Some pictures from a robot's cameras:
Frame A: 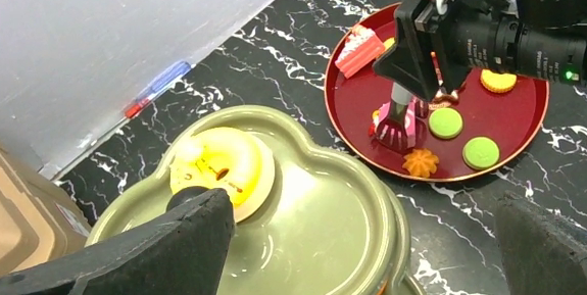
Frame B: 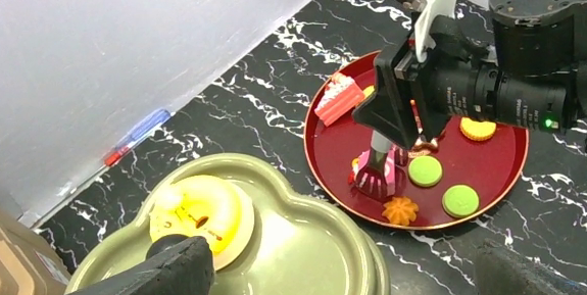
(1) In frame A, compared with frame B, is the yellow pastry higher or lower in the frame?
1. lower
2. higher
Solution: 2. higher
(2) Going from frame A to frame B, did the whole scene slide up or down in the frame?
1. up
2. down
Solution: 2. down
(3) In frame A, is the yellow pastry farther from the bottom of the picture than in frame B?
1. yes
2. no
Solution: 1. yes
